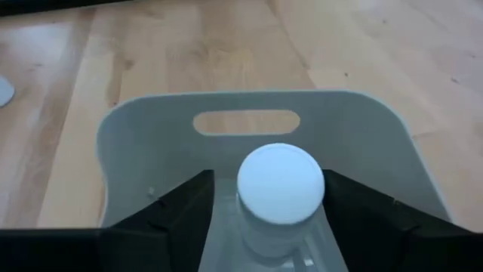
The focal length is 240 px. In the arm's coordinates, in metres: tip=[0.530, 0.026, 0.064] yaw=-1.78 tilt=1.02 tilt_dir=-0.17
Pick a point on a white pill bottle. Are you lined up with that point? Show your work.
White pill bottle: at (281, 190)
Going straight down, the gripper lands at: (266, 178)
Offset right in the picture ≈ 0.005 m
Offset up in the picture ≈ -0.011 m
Picture right, in the arm's axes = (cos(yaw), sin(yaw)) = (cos(-1.78), sin(-1.78)) = (-0.208, -0.978)
Picture up, in the arm's axes = (-sin(yaw), cos(yaw)) = (0.978, -0.208)
Move = offset right × picture right + offset up × picture up = 0.005 × (-0.208, -0.978) + (-0.011) × (0.978, -0.208) = (-0.012, -0.003) m
Goal = tip + move = (0.530, 0.026) + (-0.012, -0.003) = (0.518, 0.023) m
Distance to move = √((-0.012)² + (-0.003)²) = 0.012 m
Lined up (within 0.02 m)? 0.012 < 0.02, so yes
